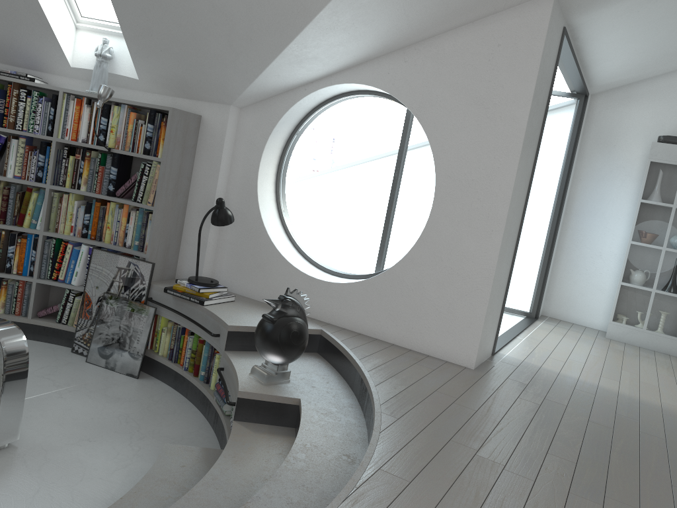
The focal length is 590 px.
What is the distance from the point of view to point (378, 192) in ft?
80.6

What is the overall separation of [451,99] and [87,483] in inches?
123

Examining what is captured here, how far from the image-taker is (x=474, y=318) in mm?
3869

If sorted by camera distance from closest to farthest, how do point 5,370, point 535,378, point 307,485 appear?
point 307,485 → point 5,370 → point 535,378

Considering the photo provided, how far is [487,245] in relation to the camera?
3.83 m

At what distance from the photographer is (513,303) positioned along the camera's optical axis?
2733 cm

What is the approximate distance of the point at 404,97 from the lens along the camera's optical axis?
4091 millimetres

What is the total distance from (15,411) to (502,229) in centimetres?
303

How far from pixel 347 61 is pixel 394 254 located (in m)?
37.5

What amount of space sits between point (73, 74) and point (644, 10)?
446 centimetres

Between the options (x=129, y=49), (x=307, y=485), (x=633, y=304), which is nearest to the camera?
(x=307, y=485)

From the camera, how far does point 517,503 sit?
220 cm

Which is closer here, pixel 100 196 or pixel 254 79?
pixel 254 79

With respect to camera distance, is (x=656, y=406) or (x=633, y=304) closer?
(x=656, y=406)

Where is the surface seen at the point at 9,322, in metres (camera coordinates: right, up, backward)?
(-1.80, -0.47, -3.21)

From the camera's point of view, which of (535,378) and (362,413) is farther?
(535,378)

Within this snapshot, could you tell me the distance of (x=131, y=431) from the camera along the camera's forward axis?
361 cm

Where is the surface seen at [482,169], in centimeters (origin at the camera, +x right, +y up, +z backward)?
(94, 44, -384)

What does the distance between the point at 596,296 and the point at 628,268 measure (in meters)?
21.9

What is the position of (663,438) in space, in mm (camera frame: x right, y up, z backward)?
(1788, -1114, -3225)

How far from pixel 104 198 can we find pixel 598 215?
493 centimetres

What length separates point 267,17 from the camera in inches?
141

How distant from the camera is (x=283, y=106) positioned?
4.55m
